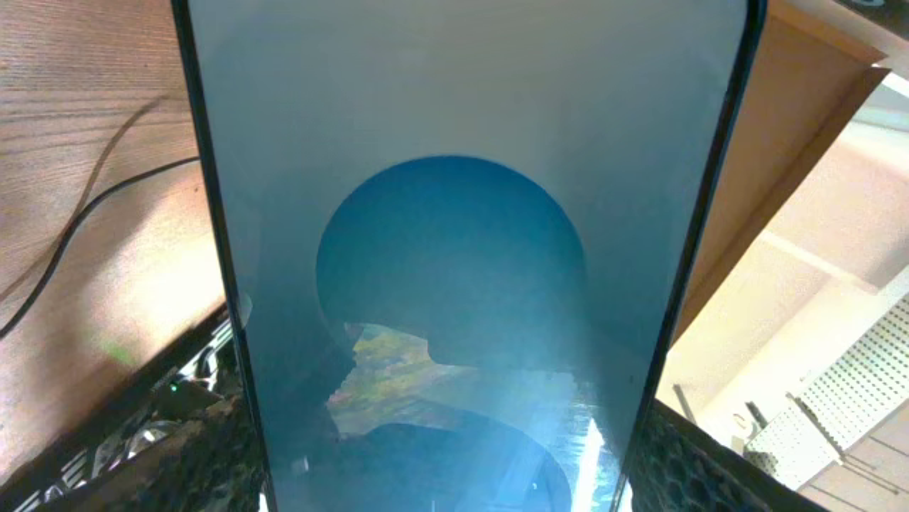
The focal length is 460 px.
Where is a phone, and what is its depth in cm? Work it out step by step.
Position in the image: (462, 148)
Opposite edges: (219, 256), (693, 256)
Size in pixels = 693 - 219 = 474 px
Real size ≈ 7.9 cm
Depth = focal length × real size / size in pixels = 460 × 7.9 / 474 = 7.7 cm
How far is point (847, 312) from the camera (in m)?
2.71
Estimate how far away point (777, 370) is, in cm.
288.8
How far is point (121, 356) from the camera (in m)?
0.46
